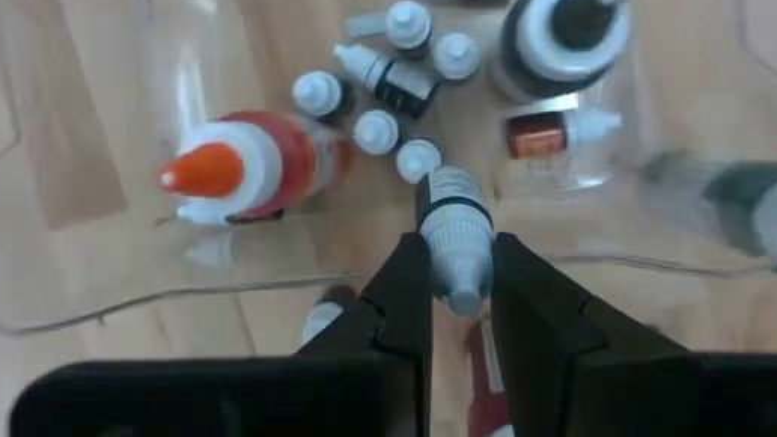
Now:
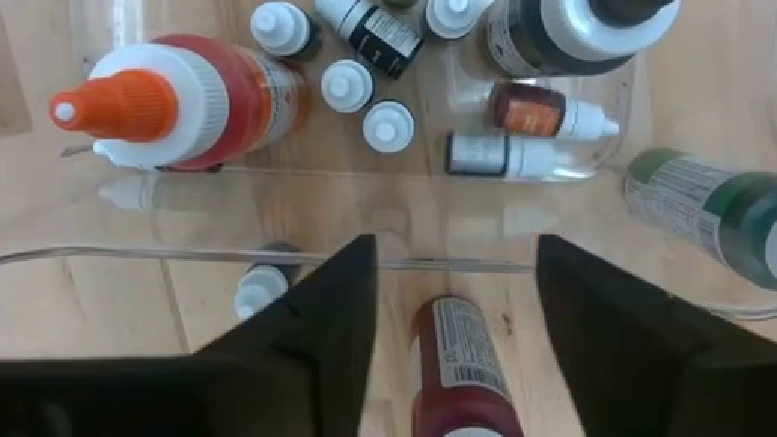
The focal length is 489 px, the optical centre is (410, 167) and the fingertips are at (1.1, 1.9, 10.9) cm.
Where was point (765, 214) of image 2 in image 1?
[750, 195]
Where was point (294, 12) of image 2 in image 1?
[326, 78]
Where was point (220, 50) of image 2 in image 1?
[270, 119]
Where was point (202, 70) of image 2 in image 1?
[258, 136]
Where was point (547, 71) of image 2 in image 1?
[544, 94]
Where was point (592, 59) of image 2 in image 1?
[571, 79]
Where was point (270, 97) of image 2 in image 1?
[314, 151]
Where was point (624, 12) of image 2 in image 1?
[578, 41]
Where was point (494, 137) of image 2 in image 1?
[513, 156]
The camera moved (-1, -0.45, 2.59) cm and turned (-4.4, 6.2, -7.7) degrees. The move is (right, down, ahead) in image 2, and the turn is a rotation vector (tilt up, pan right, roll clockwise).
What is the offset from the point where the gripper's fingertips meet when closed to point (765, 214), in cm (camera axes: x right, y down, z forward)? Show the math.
In image 1: (750, 195)
Lens distortion: small
Corrected for the turn = (750, 195) rotated by (4.4, -6.2, 7.7) degrees = (672, 196)
Disparity in x = 672 − 765 = -93 px
Pixels from centre = 672 − 410 = 262 px
Depth = (focal length × move right − pixels from centre × move ahead) ÷ disparity = (489 × (-1) − 262 × 2.59) ÷ (-93) = (-489 − 678.58) ÷ (-93) = -1167.58 ÷ (-93) = 12.6 cm
Right of the camera ≈ 9.3 cm
Down from the camera ≈ 1.2 cm
Offset = (right, down, depth) − fingertips = (9.3, 1.2, 12.6) − (1.1, 1.9, 10.9) = (8.2, -0.7, 1.7) cm
Would the fingertips close on that exact spot? no
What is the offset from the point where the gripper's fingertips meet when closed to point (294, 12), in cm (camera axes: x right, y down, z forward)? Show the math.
In image 1: (326, 78)
Lens distortion: small, but there's too little parallax to triangulate reliably
Estimated depth ≈ 15.8 cm
Right of the camera = (x − centre x) × depth ÷ focal length = (294 − 410) × 15.8 ÷ 489 = -3.7 cm
Down from the camera = (y − centre y) × depth ÷ focal length = (12 − 167) × 15.8 ÷ 489 = -5.0 cm
Offset = (right, down, depth) − fingertips = (-3.7, -5.0, 15.8) − (1.1, 1.9, 10.9) = (-4.8, -6.9, 4.9) cm
Would the fingertips close on that exact spot? no
